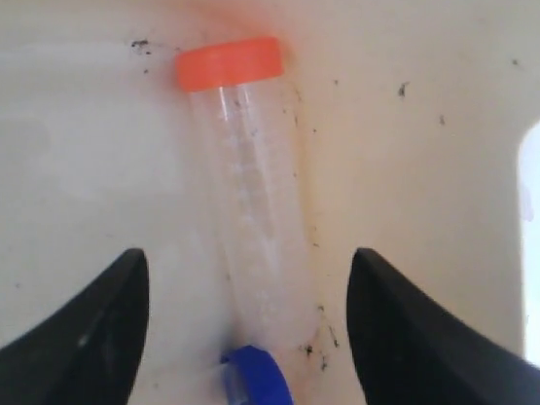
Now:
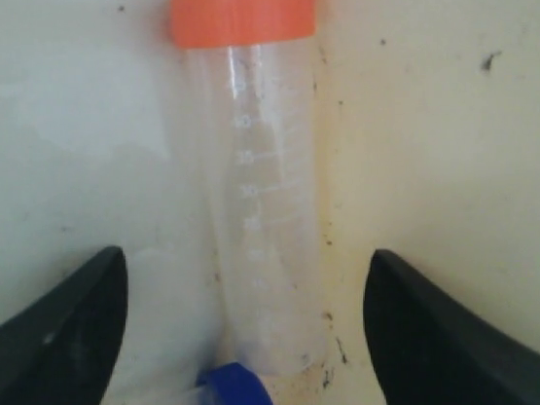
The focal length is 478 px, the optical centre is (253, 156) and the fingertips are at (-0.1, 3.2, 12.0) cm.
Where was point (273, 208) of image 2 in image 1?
[261, 209]
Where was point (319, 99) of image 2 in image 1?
[299, 129]
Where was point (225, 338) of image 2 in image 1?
[240, 328]
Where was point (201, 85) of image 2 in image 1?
[202, 117]
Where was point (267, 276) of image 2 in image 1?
[263, 268]
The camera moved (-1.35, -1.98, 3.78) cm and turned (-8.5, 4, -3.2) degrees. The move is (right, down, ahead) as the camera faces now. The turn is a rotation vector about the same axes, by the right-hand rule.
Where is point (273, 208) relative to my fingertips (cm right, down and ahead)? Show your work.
Same point in image 1: (261, 209)
Lens distortion: small
With the camera's turn undone = (261, 209) rotated by (8.5, -4, 3.2) degrees = (227, 137)
Shift in y = 137 - 208 = -71 px
Pixels from centre = 137 - 156 = -19 px
Depth = (focal length * move down - pixels from centre * move ahead) / shift = (478 * (-1.98) - (-19) * 3.78) / (-71) = (-946.44 - (-71.82)) / (-71) = -874.62 / (-71) = 12.3 cm
Right of the camera = (x - centre x) * depth / focal length = (273 - 253) * 12.3 / 478 = 0.5 cm
Down from the camera = (y - centre y) * depth / focal length = (208 - 156) * 12.3 / 478 = 1.3 cm
From the fingertips = (right, down, depth) - fingertips = (0.5, 1.3, 12.3) - (-0.1, 3.2, 12.0) = (0.6, -1.9, 0.3) cm
Would the fingertips close on that exact spot? maybe
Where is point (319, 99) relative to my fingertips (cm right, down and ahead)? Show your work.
Same point in image 1: (299, 129)
Lens distortion: small
With the camera's turn undone = (299, 129) rotated by (8.5, -4, 3.2) degrees = (269, 59)
Shift in x = 269 - 319 = -50 px
Pixels from centre = 269 - 253 = 16 px
Depth = (focal length * move right - pixels from centre * move ahead) / shift = (478 * (-1.35) - 16 * 3.78) / (-50) = (-645.3 - 60.48) / (-50) = -705.78 / (-50) = 14.1 cm
Right of the camera = (x - centre x) * depth / focal length = (319 - 253) * 14.1 / 478 = 1.9 cm
Down from the camera = (y - centre y) * depth / focal length = (99 - 156) * 14.1 / 478 = -1.7 cm
From the fingertips = (right, down, depth) - fingertips = (1.9, -1.7, 14.1) - (-0.1, 3.2, 12.0) = (2.0, -4.9, 2.1) cm
Would the fingertips close on that exact spot? no
